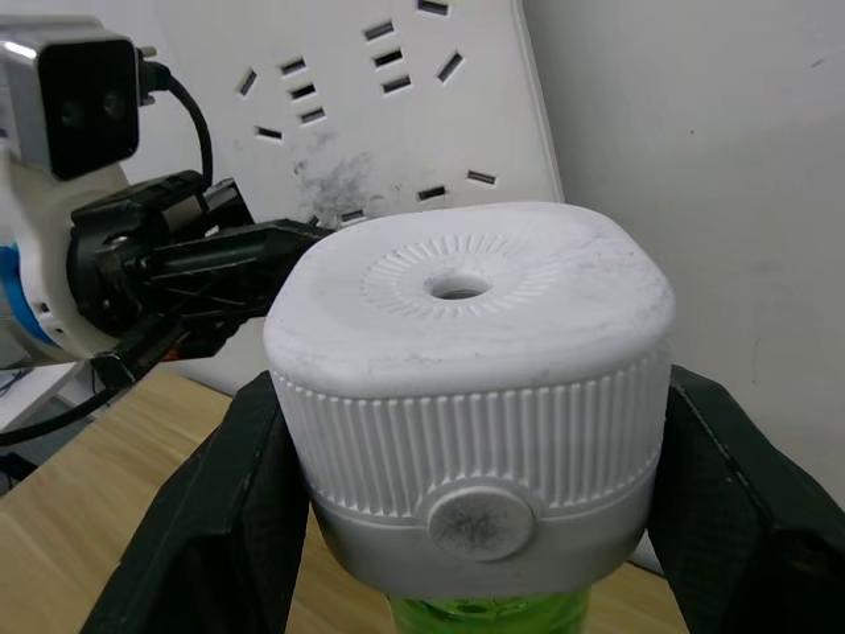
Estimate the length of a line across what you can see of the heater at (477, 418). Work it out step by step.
Actual span: about 5.1 cm
Endpoints: (284, 418), (664, 418)
Apparent span = 664 - 284 = 380 px
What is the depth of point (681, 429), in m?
0.073
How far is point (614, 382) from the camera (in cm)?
6.0
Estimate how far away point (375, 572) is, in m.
0.074
